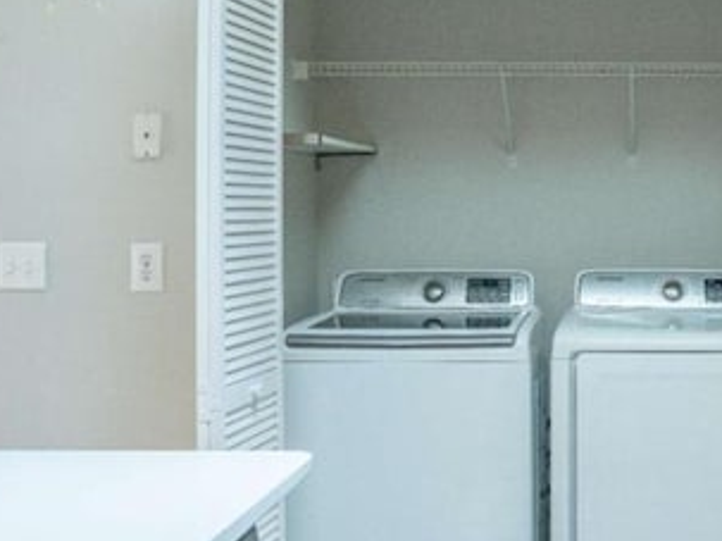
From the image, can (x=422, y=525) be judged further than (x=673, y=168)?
No

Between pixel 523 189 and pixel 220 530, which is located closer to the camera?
pixel 220 530

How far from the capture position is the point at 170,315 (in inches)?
112

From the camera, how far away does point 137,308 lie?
288 centimetres

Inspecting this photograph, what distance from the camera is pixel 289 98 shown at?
3.33 m

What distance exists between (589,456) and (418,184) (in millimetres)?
1289

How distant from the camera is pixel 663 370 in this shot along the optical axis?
2709 mm

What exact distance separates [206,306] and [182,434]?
53 centimetres

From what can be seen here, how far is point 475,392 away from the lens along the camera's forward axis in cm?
278

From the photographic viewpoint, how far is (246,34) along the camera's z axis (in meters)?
2.65

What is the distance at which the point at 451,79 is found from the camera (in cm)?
368

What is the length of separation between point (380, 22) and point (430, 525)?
5.86ft

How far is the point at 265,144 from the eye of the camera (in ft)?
8.98

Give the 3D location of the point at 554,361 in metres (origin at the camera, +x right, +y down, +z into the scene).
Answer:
(0.50, 0.23, 2.78)

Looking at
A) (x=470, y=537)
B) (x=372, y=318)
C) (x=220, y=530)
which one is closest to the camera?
(x=220, y=530)

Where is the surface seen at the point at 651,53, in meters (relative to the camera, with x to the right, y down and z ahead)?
(0.98, -0.73, 3.61)

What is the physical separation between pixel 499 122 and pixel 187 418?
150cm

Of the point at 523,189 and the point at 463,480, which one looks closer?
the point at 463,480

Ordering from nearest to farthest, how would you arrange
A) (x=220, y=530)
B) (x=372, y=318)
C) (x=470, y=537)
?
(x=220, y=530) → (x=470, y=537) → (x=372, y=318)

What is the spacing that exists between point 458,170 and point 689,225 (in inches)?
31.4

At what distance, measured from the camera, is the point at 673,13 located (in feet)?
11.8

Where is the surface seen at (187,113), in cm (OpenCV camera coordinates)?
(-43, -39, 287)

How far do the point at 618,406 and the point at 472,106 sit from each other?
52.6 inches
